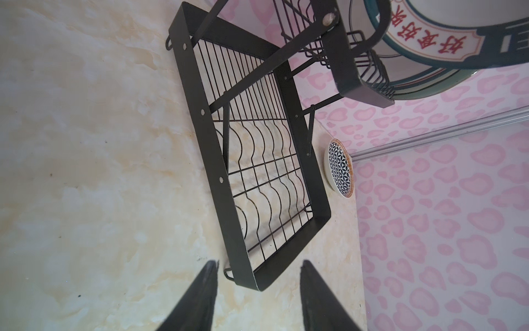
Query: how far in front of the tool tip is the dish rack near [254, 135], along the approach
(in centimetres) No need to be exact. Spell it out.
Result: Thirty-three centimetres.
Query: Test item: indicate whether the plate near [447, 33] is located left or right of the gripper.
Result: Right.
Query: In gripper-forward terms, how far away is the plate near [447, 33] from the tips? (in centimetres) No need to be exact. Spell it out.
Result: Fifteen centimetres.
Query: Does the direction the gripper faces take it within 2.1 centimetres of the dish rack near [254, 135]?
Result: No.
